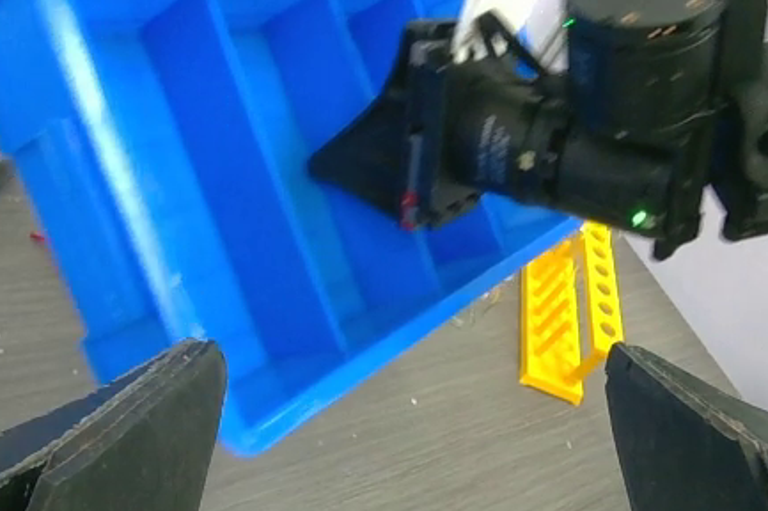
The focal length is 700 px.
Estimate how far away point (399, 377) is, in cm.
70.2
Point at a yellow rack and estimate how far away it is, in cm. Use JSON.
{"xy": [556, 364], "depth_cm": 80.0}
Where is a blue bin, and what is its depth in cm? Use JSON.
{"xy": [162, 75], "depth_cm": 33.7}
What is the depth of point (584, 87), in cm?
26.5
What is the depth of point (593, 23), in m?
0.24
